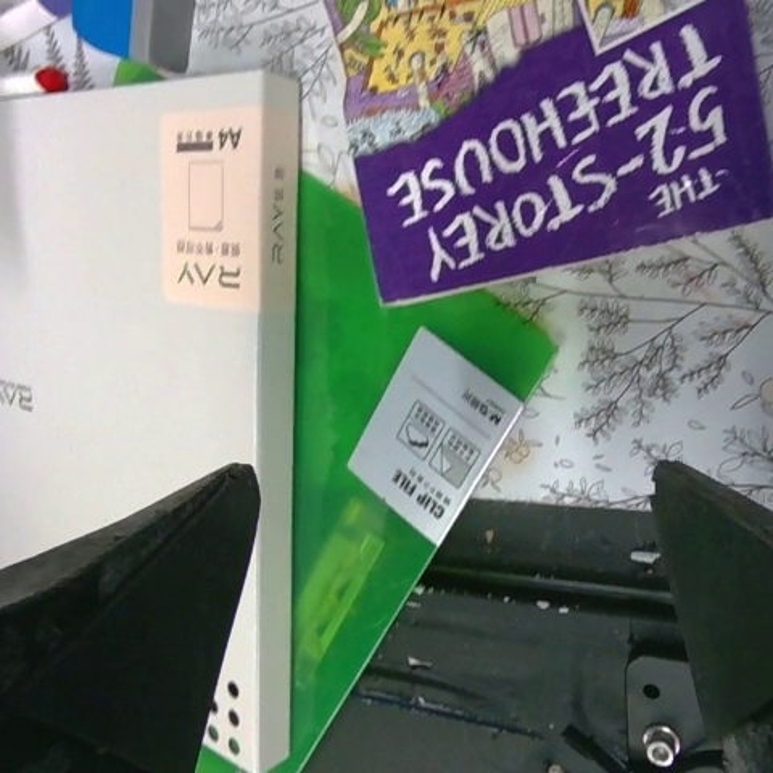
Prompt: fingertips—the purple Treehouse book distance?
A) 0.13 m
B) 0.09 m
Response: A) 0.13 m

